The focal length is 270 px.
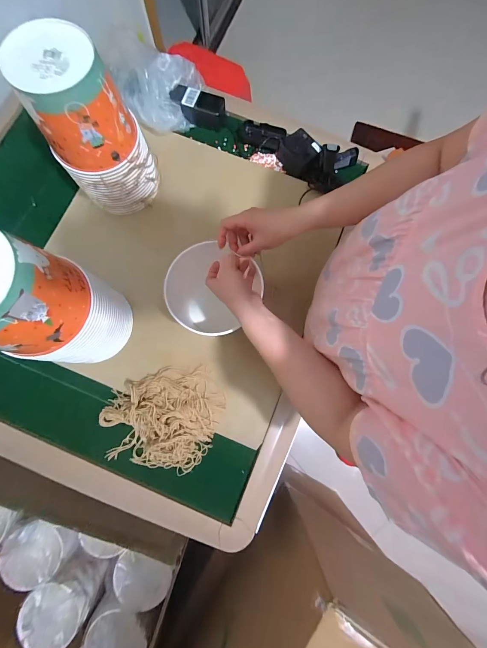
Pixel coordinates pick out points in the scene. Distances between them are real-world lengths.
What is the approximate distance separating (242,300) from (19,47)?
0.471m

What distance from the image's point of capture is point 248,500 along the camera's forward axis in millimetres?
529

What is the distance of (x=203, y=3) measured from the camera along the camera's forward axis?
6.257 feet

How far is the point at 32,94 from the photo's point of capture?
0.372 m

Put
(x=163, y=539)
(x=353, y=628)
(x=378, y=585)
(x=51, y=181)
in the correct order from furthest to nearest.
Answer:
(x=51, y=181) → (x=163, y=539) → (x=378, y=585) → (x=353, y=628)

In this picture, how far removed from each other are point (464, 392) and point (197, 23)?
2840mm

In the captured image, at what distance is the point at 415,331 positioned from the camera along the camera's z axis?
22.6 cm

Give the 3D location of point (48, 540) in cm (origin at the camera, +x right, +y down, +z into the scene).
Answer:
(-55.6, 61.7, 79.3)

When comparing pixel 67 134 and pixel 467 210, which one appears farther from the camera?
pixel 67 134

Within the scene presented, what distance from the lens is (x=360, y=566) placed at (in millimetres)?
587

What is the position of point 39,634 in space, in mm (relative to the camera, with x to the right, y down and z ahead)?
(-517, 790, 709)

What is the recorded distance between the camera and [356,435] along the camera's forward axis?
0.978ft

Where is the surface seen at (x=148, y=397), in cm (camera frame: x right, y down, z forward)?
(-18.3, 14.3, 53.3)

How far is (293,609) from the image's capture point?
55.2 cm

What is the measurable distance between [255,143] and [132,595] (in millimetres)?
1206

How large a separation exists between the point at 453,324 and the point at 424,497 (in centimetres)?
12.5

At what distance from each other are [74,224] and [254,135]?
47.4cm

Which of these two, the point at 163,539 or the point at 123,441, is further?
the point at 163,539

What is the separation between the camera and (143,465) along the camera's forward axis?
0.532m

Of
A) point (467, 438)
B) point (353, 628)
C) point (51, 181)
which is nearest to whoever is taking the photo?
point (467, 438)

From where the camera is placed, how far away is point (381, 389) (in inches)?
9.88

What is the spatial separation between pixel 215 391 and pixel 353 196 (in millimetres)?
419

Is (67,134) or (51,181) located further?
(51,181)
